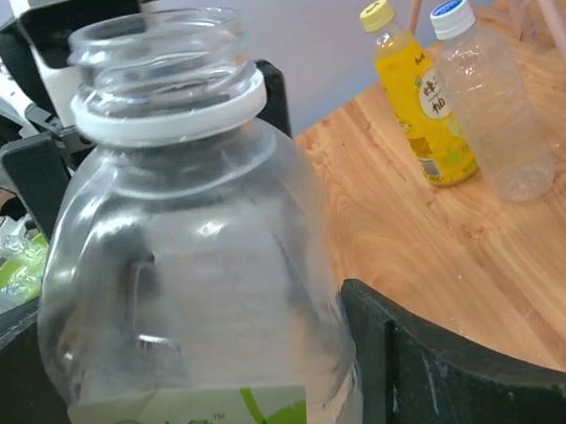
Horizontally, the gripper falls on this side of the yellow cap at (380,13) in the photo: left
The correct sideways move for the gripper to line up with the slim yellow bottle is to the right.
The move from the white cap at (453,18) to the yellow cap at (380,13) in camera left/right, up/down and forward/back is 40 millimeters left, 34 millimeters up and 63 millimeters forward.
